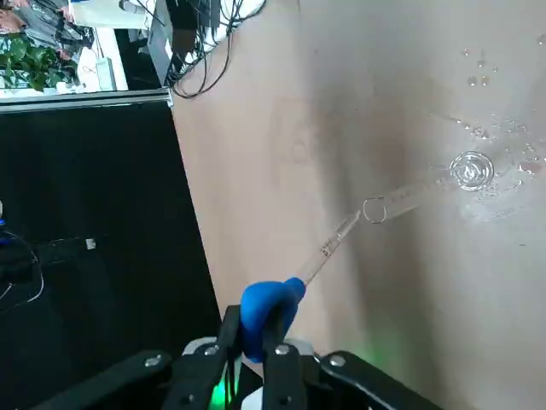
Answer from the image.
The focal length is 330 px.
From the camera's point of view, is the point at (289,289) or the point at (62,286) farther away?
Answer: The point at (62,286), by depth.
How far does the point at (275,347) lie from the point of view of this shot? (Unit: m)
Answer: Depth: 0.111 meters.
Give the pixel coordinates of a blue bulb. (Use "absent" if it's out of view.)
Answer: (265,312)
